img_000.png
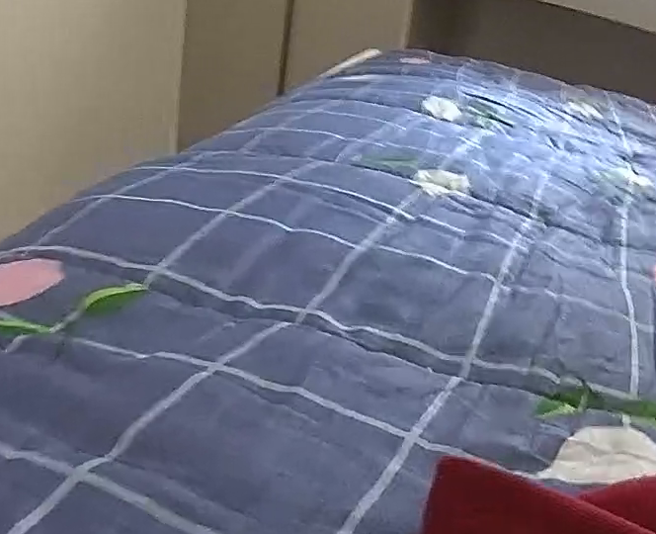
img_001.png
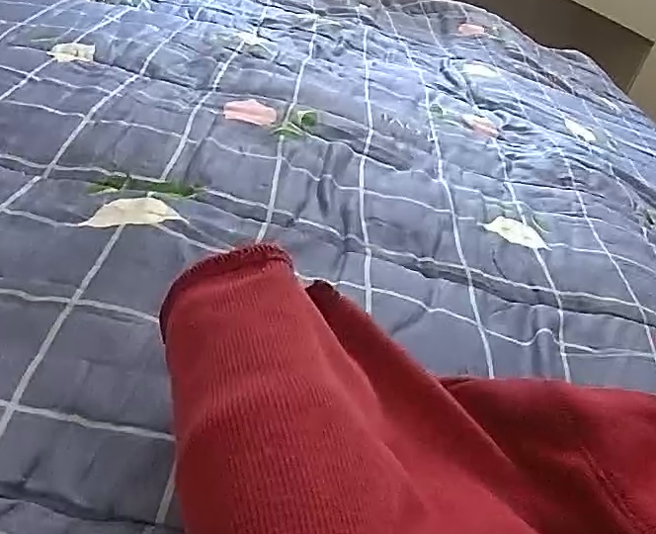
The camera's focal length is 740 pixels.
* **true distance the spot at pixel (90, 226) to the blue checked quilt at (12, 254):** 5 cm
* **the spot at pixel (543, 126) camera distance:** 85 cm
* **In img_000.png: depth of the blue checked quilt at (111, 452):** 19 cm
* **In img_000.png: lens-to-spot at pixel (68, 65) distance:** 136 cm
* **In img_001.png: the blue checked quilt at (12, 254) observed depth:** 33 cm
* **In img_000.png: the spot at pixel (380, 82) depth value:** 79 cm
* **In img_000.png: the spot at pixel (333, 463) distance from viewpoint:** 20 cm
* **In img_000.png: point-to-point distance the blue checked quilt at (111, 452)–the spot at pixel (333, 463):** 6 cm
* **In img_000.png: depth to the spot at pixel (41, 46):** 127 cm
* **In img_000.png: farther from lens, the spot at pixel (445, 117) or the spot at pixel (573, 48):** the spot at pixel (573, 48)
